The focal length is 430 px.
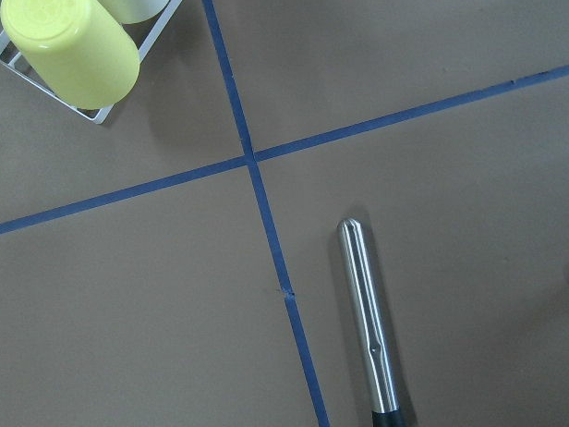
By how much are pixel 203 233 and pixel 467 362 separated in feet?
0.91

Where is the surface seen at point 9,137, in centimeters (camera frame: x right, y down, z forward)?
(-27.5, -7.6, 42.8)

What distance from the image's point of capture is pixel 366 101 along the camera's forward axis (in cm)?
42.0

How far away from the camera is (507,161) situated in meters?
0.41

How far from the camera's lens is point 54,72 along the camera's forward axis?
298 mm

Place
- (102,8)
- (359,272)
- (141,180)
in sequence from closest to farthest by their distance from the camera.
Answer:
(102,8) < (359,272) < (141,180)

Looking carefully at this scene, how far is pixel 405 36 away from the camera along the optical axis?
0.42m

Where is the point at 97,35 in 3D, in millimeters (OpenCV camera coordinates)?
(-126, -120, 290)

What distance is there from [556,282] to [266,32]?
367mm

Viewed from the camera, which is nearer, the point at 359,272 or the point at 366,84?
the point at 359,272

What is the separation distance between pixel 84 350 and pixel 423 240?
341mm

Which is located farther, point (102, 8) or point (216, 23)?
point (216, 23)

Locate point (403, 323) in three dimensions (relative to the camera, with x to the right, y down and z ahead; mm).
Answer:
(111, 103, 404)

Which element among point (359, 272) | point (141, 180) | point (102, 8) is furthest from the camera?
point (141, 180)

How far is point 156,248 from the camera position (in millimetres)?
416

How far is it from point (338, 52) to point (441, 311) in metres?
0.27

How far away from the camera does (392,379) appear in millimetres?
384

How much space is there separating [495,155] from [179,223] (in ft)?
1.02

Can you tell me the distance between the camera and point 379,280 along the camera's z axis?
407 millimetres

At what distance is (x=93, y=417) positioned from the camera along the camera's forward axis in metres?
0.41

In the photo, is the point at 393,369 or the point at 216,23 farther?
the point at 216,23

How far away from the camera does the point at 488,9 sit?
0.42 meters

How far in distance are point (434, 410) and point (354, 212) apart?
19.8cm
